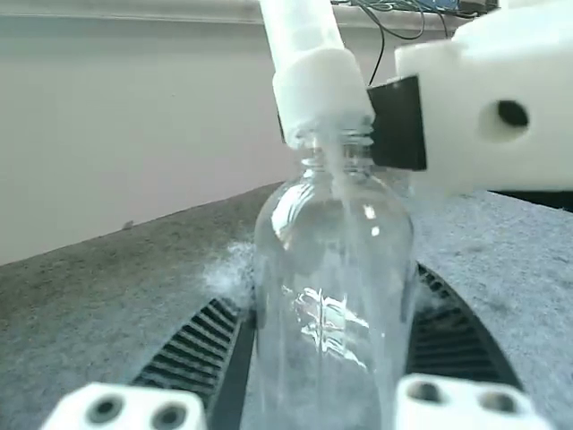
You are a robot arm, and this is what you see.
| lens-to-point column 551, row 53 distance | 8.0 centimeters. |
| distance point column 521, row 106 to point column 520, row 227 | 48.6 centimeters. |
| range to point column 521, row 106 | 8.8 centimeters. |
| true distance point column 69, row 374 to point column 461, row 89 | 30.9 centimeters. |
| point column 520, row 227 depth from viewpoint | 50.7 centimeters. |
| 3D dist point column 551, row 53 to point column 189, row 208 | 50.1 centimeters. |
